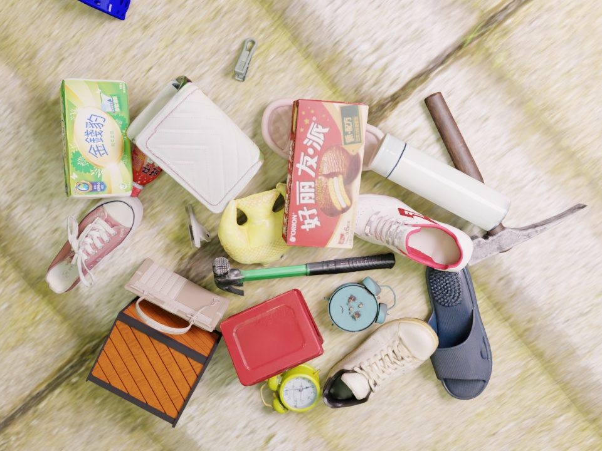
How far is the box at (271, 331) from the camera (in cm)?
102.1
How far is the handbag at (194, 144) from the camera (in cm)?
95.7
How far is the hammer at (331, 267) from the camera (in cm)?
101.3
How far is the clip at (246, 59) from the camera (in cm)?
99.1
